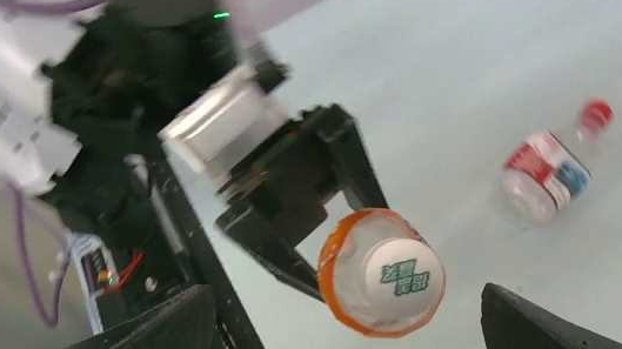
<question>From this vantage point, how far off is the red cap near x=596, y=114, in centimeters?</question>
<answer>I'd say 50.3 cm.</answer>
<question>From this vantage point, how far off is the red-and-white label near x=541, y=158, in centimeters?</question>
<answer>I'd say 47.7 cm.</answer>
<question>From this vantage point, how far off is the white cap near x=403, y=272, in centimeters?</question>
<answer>I'd say 17.9 cm.</answer>
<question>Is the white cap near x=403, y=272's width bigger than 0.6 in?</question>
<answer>Yes</answer>
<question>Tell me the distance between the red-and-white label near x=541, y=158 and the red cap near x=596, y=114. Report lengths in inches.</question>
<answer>I get 3.7 in.</answer>
